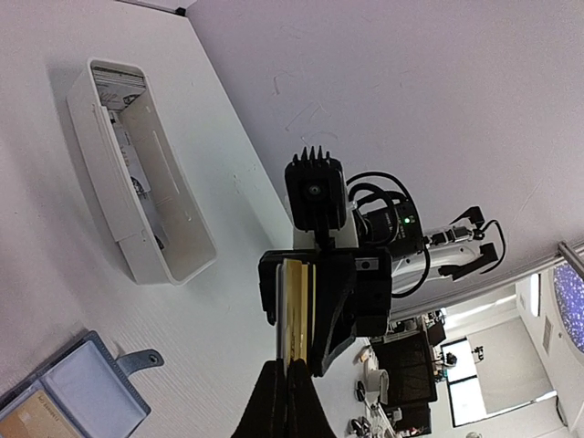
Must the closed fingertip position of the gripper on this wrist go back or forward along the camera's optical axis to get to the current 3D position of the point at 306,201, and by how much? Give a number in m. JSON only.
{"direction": "forward", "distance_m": 0.111}

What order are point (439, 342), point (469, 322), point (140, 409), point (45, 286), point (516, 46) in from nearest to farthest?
point (45, 286) < point (140, 409) < point (516, 46) < point (439, 342) < point (469, 322)

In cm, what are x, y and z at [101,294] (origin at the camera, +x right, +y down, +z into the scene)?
(-18.4, 8.1, 27.2)

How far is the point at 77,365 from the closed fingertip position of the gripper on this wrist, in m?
0.223

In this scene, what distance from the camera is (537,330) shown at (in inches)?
146.18

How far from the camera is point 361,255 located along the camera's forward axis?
23.5cm

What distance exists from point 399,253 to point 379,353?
2.011 m

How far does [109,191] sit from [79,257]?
0.250 ft

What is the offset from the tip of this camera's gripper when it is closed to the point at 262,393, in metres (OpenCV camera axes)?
(-0.005, -0.006, -0.021)

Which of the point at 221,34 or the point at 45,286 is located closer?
the point at 45,286

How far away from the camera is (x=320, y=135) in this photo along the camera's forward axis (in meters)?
0.736

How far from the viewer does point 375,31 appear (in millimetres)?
604

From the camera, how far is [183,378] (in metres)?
0.322

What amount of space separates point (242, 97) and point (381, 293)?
2.091ft

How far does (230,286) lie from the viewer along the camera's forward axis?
0.475 m

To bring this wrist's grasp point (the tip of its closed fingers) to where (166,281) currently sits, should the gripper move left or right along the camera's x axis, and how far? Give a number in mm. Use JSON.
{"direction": "left", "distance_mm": 117}

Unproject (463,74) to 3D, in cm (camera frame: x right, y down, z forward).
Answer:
(41.8, -32.4, 59.2)

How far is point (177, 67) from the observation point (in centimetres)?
53.8

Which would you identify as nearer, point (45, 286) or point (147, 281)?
point (45, 286)

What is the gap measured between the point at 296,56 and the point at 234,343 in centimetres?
61.7

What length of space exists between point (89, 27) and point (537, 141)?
3.201 ft

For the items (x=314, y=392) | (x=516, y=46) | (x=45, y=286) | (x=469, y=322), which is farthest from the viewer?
(x=469, y=322)

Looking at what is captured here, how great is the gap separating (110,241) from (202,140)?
29.3 cm

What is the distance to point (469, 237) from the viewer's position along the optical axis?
39.5 cm

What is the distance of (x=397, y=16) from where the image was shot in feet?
1.891

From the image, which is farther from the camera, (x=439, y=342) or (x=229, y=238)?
(x=439, y=342)

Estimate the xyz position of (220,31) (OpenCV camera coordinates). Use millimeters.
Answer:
(-156, -450, 670)
